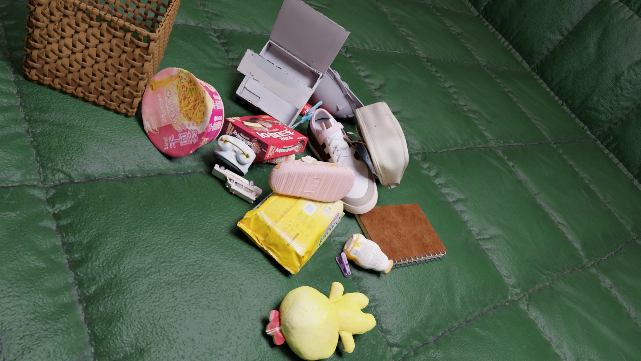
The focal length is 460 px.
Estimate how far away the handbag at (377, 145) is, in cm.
112.3
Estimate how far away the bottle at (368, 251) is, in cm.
100.8
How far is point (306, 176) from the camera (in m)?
0.925
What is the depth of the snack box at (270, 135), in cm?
106.4
